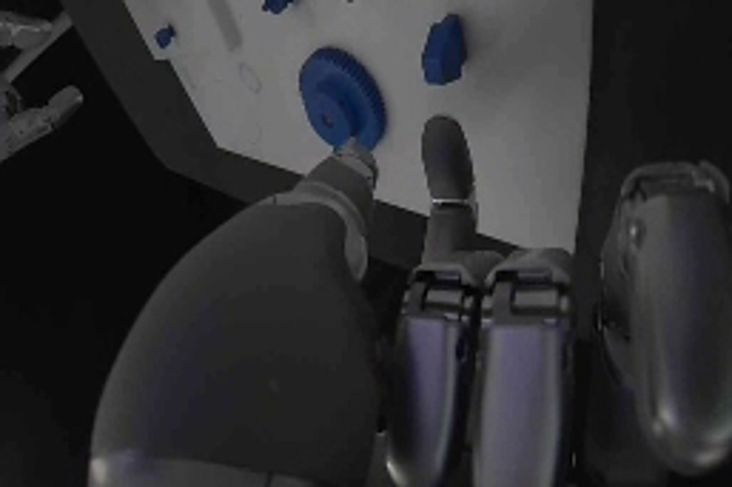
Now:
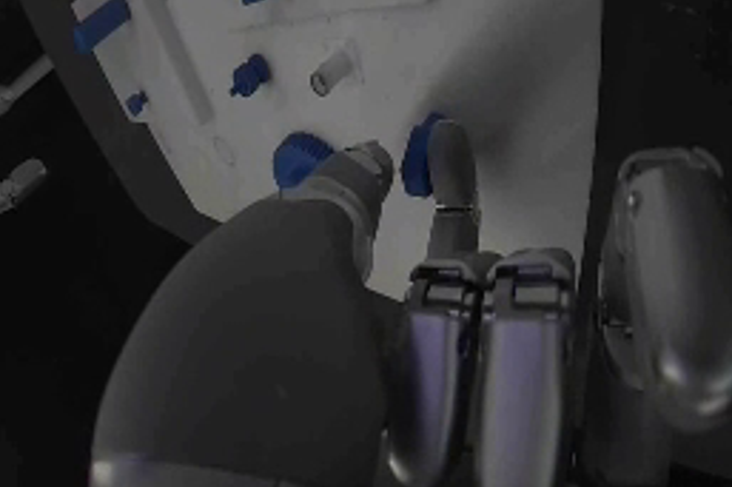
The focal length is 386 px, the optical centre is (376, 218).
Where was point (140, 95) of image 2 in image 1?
[168, 29]
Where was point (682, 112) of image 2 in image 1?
[668, 5]
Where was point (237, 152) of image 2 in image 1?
[263, 76]
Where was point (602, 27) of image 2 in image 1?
out of view
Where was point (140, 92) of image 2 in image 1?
[168, 26]
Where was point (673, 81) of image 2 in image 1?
out of view
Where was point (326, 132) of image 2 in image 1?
[351, 44]
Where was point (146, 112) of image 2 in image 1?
[173, 46]
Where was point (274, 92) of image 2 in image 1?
[302, 9]
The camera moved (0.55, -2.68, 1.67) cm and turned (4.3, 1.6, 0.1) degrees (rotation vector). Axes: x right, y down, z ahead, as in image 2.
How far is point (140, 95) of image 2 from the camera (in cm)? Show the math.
Same point in image 1: (168, 29)
Lens distortion: too large to triangulate
Depth ≈ 26.5 cm
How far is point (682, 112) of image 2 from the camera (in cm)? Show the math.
Same point in image 1: (668, 5)
Lens distortion: too large to triangulate
Depth ≈ 9.8 cm
